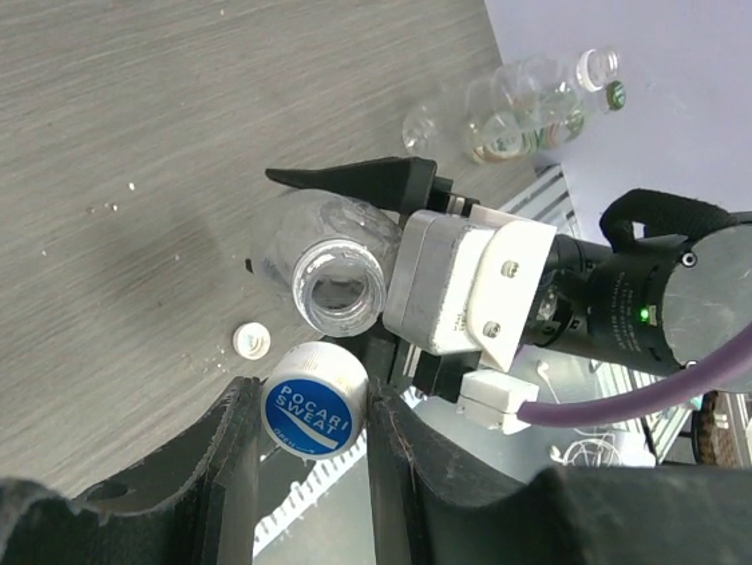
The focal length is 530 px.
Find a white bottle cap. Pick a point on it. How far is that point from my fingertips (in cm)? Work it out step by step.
Where the fingertips would meet: pixel (313, 388), depth ≈ 14.9 cm
White bottle cap: pixel (312, 403), depth ≈ 13.5 cm
Forward = object depth - fingertip depth = 13.5 - 14.9 = -1.4 cm
Right of the fingertips ≈ 0.0 cm
Down from the fingertips ≈ 0.2 cm
Straight-line distance = √(forward² + right² + down²) = √((-1.4)² + 0.0² + 0.2²) = 1.4 cm
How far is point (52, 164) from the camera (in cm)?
36.2
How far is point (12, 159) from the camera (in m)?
0.35
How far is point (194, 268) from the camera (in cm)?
42.4
